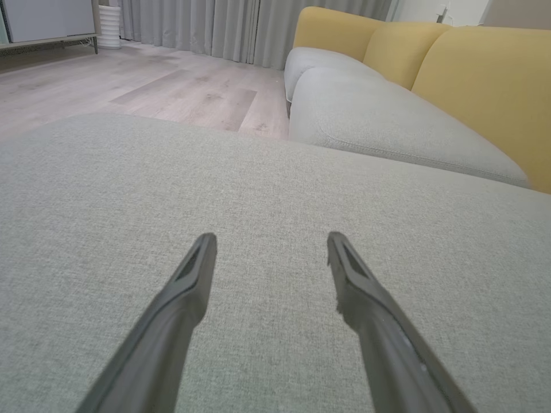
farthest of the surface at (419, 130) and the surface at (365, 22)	the surface at (365, 22)
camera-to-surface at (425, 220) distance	287 mm
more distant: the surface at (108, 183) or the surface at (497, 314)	the surface at (108, 183)
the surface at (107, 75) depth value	1930 mm
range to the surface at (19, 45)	1660 mm
